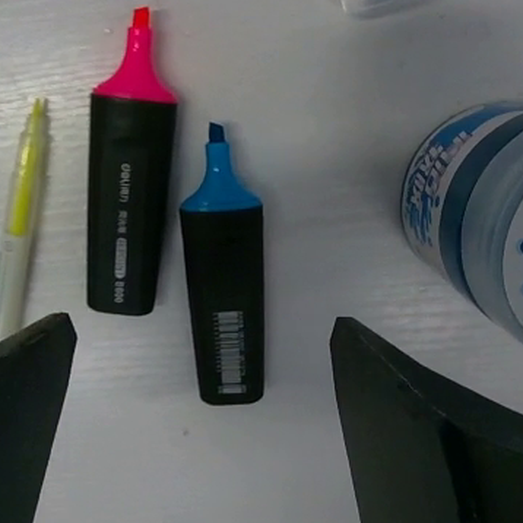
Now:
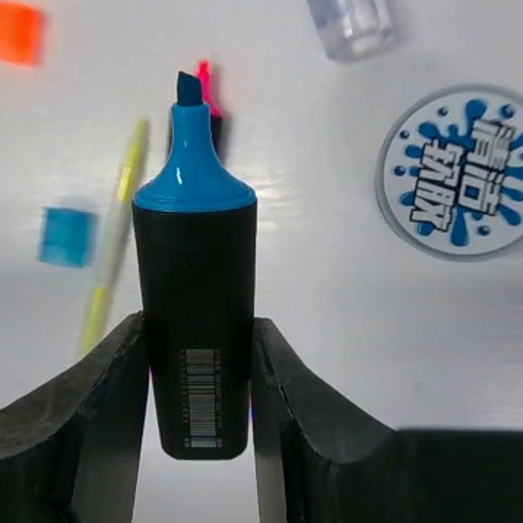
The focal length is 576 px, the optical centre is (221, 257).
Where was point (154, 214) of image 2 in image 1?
moved
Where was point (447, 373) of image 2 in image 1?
hidden
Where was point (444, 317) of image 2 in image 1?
[477, 363]
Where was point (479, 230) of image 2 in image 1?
out of view
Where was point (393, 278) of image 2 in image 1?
[417, 320]
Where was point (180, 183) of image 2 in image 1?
moved
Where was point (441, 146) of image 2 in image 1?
out of view
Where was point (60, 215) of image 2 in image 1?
out of view
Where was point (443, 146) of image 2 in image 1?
out of view
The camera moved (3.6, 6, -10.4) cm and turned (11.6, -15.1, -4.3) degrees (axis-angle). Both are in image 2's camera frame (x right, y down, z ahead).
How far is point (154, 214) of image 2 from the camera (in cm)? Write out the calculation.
In image 1: it moved, so can't triangulate
Depth ≈ 12.1 cm
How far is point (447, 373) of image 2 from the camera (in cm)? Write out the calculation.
In image 1: hidden, so can't triangulate
Depth ≈ 27.6 cm
